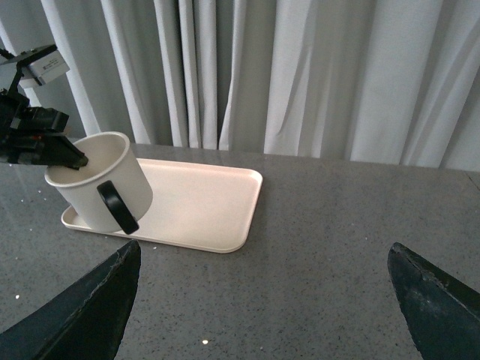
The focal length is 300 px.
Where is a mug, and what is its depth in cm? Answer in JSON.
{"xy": [109, 191], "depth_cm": 31.0}
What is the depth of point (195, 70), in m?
0.61
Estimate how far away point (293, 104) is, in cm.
59.6
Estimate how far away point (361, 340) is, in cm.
31.8
